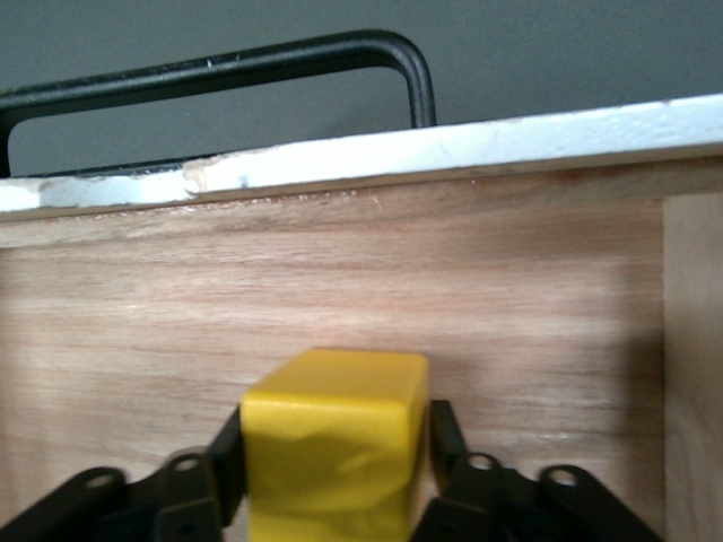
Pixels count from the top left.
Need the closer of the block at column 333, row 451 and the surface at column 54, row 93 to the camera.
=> Going with the block at column 333, row 451.
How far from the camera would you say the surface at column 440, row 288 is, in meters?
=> Somewhere near 0.168 m.
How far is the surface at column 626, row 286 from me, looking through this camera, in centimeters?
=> I'd estimate 15.7 cm.
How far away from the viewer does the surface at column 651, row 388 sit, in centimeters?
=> The depth is 16.1 cm.
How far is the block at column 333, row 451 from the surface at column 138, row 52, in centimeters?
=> roughly 28.1 cm
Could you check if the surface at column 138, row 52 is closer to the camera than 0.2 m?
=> no
